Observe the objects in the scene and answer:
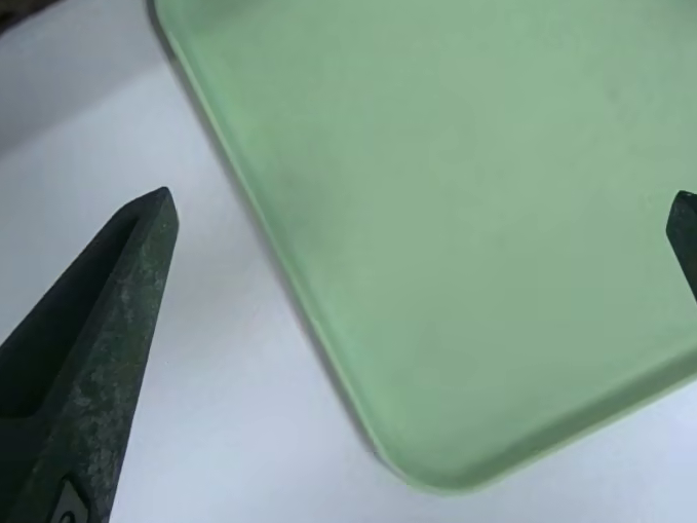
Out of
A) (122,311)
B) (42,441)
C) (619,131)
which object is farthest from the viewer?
(619,131)

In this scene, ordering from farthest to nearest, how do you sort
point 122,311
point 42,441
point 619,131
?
point 619,131 > point 122,311 > point 42,441

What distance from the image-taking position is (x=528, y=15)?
0.280m

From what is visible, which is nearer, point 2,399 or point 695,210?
point 2,399

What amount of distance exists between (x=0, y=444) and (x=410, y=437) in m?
0.233

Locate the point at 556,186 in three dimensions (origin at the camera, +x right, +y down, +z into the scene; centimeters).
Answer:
(9.0, -3.2, 28.1)

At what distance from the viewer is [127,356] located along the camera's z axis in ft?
0.319

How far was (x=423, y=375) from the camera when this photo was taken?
0.287 meters

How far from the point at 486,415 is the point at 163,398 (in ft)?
0.461

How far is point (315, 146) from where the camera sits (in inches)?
11.31

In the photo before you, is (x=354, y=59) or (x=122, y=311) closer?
(x=122, y=311)

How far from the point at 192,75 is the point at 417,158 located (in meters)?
0.103

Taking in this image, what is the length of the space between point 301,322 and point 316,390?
0.031 m

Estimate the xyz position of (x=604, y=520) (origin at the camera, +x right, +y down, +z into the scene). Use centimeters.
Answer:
(11.0, 11.1, 28.5)

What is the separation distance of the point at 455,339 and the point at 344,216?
7.1cm

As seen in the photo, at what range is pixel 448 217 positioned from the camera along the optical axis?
285 millimetres

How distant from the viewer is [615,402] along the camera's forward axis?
0.280m

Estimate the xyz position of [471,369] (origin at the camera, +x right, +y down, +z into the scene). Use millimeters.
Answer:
(53, 46, 286)

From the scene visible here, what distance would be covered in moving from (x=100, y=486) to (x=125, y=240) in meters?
0.037

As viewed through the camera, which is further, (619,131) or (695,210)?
(619,131)

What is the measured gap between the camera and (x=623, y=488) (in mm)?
284

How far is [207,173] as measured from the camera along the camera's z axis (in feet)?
0.955

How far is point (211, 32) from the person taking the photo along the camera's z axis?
28.9cm
